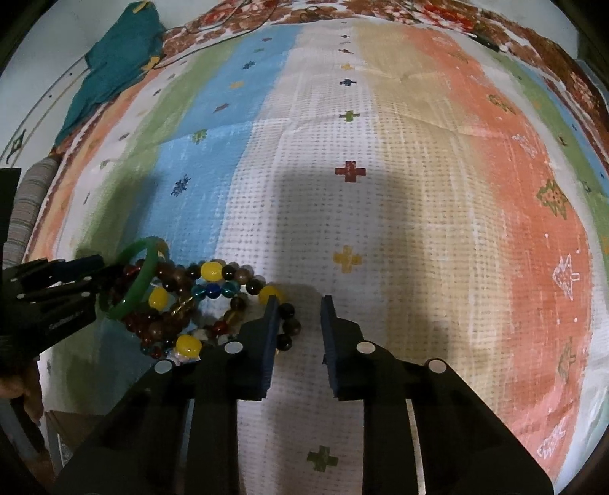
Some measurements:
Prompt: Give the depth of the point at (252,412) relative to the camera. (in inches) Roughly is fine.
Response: 4 in

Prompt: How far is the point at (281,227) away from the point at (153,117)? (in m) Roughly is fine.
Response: 0.30 m

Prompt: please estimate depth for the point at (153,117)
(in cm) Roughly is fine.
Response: 25 cm

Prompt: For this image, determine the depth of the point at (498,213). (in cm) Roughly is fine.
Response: 12 cm

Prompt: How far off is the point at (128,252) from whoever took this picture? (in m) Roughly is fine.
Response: 0.16 m

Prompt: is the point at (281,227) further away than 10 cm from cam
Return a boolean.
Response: true

